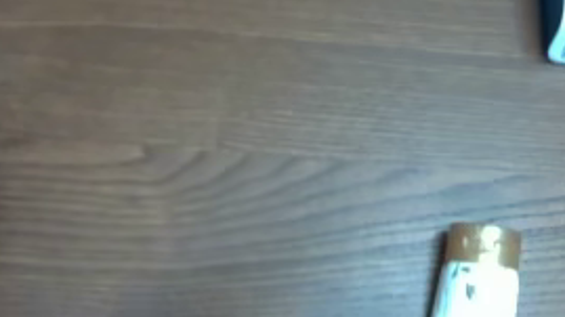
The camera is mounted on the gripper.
**Question:** Would the surface at column 528, row 294 be more than 1 m from the camera in this shot? (Y/N)
**Answer:** N.

**Question:** Say whether the surface at column 284, row 284 is located less than 0.23 m from the camera that shot this. (Y/N)
**Answer:** N.

**Question:** Work out how far the surface at column 114, row 231 is from the camera's viewpoint. I need it in meters. Round it. Digits only.
**Answer:** 0.48

**Question:** how far between the surface at column 45, row 143 and the surface at column 284, row 284
I need it in meters. Round it. Digits only.
**Answer:** 0.19

**Question:** How far is the surface at column 70, row 143 from me, looking through this camera in meters? Round it. Digits only.
**Answer:** 0.50

**Question:** What is the distance between the surface at column 429, row 141 and the surface at column 70, row 143, measured point to point in meters? Round it. Digits only.
**Answer:** 0.24

**Question:** What's the camera's distance to the surface at column 45, row 143 in meters? Round it. Digits only.
**Answer:** 0.50

